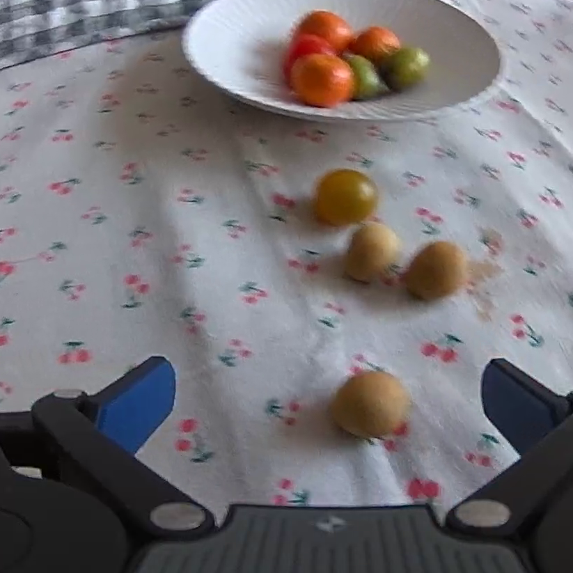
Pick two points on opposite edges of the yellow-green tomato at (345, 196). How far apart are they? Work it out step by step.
Real size ≈ 3.3 cm
Opposite edges: (312, 207), (375, 187)
Size in the image = √((375 - 312)² + (207 - 187)²) = 66 px
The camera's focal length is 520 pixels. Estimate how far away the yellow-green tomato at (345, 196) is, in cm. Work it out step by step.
Distance from the camera = focal length × real size / size in the image = 520 × 3.3 / 66 = 26.0 cm
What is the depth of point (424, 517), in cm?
6.1
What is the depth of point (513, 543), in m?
0.055
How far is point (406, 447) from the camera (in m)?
0.189
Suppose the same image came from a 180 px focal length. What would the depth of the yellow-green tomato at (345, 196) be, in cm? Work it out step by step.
Distance from the camera = focal length × real size / size in the image = 180 × 3.3 / 66 = 9.0 cm
